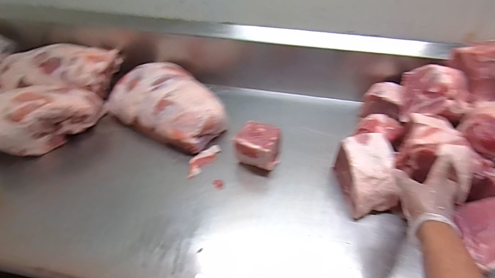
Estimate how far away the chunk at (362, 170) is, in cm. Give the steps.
Edges: (357, 134), (381, 211)
Real size ≈ 18.3 cm
Size in the image = √((381 - 357)² + (211 - 134)²) = 81 px
Focal length ≈ 280 px
Depth = focal length · real size / size in the image = 280 · 18.3 / 81 = 63.3 cm
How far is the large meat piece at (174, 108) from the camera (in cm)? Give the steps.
Edges: (121, 79), (224, 131)
Real size ≈ 33.0 cm
Size in the image = √((224 - 121)² + (131 - 79)²) = 115 px
Depth = focal length · real size / size in the image = 280 · 33.0 / 115 = 80.3 cm
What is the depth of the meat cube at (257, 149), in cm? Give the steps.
Edges: (257, 121), (257, 168)
Real size ≈ 11.9 cm
Size in the image = 168 - 121 = 47 px
Depth = focal length · real size / size in the image = 280 · 11.9 / 47 = 70.9 cm
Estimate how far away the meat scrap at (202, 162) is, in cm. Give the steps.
Edges: (187, 176), (220, 147)
Real size ≈ 11.5 cm
Size in the image = √((220 - 187)² + (176 - 147)²) = 44 px
Depth = focal length · real size / size in the image = 280 · 11.5 / 44 = 73.2 cm
